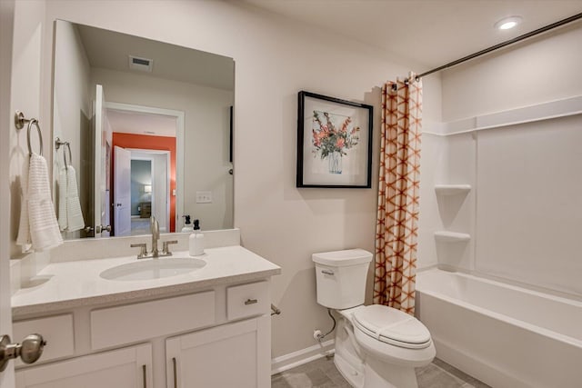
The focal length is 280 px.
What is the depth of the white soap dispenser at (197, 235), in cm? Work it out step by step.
Opposite edges: (196, 218), (196, 256)
True span ≈ 20.2 cm
Span in the image = 256 − 218 = 38 px
Distance from the camera = focal length × true span ÷ span in the image = 280 × 20.2 ÷ 38 = 148.8 cm
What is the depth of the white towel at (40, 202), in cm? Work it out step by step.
Opposite edges: (31, 154), (51, 248)
True span ≈ 35.2 cm
Span in the image = √((51 − 31)² + (248 − 154)²) = 96 px
Distance from the camera = focal length × true span ÷ span in the image = 280 × 35.2 ÷ 96 = 102.7 cm
